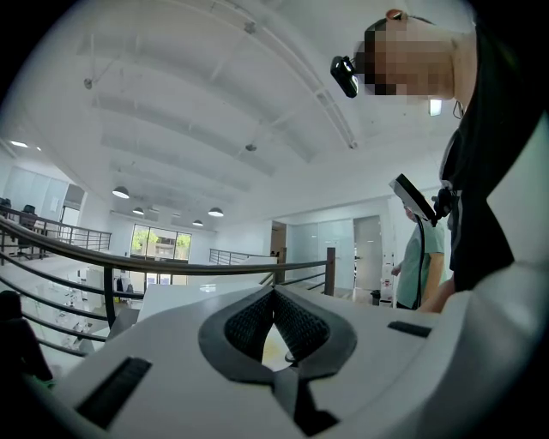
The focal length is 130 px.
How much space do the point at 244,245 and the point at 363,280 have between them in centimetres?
474.4

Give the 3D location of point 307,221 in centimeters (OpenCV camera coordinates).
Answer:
(140.3, 5.4, 533.0)

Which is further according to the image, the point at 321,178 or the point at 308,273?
the point at 308,273

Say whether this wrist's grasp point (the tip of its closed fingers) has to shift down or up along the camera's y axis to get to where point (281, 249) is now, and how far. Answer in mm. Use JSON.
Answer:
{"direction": "down", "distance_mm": 827}

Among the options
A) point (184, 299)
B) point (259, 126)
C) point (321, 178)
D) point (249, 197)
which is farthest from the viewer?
point (249, 197)

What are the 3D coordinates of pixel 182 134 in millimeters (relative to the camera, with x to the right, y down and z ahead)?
(-2294, -2164, 2489)

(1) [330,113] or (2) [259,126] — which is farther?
(2) [259,126]

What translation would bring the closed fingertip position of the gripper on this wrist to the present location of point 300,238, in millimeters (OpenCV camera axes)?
(1164, 761, 5499)

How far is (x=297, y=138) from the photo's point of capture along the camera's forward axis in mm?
2841

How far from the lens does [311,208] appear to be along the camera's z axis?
3.17m

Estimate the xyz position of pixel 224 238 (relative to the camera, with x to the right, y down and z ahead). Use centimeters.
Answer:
(-264.1, 98.2, 660.6)

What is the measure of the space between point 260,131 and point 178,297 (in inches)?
130.96

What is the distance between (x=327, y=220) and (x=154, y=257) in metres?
8.75

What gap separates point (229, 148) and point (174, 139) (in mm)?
1624

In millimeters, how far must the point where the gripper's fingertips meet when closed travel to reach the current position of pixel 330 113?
2857

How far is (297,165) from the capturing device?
375.7 cm

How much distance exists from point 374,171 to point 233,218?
5353 mm

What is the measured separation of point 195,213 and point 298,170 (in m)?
5.97

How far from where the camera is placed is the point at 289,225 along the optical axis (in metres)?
6.00

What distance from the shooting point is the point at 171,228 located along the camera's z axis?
574.2 centimetres

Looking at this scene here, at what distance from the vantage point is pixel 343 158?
2777mm

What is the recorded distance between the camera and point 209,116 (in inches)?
90.16

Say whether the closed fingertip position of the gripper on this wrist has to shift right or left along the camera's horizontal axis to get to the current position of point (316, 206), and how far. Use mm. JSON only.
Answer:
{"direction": "right", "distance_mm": 1046}

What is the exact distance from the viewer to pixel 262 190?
4.65 meters

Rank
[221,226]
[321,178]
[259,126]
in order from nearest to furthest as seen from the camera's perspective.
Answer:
[259,126]
[321,178]
[221,226]

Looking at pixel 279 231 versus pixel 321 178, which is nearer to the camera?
pixel 321 178

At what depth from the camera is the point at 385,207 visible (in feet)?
11.31
